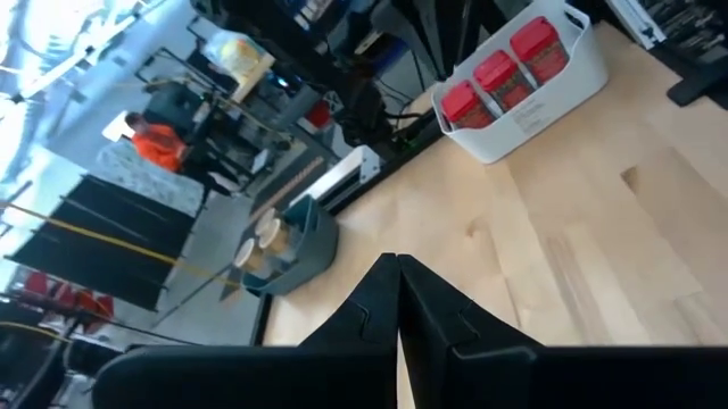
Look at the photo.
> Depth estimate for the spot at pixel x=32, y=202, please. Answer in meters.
4.175 m.
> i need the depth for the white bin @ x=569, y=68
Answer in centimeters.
40.1 cm.
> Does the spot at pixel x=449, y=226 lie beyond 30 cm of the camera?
Yes.
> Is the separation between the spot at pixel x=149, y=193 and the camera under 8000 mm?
Yes.
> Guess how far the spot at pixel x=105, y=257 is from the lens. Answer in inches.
179.8 in.
